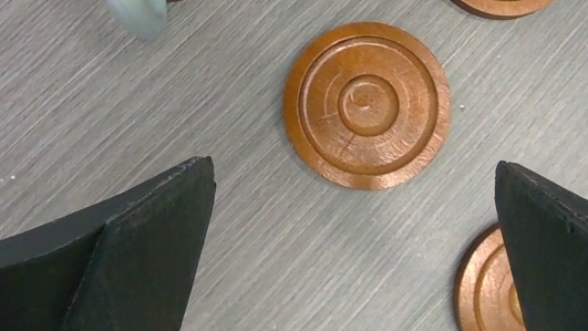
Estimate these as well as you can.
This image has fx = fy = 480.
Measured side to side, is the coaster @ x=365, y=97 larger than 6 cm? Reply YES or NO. YES
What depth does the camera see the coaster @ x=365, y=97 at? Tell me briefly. From where the picture was taken, the coaster @ x=365, y=97 is about 32 cm away.
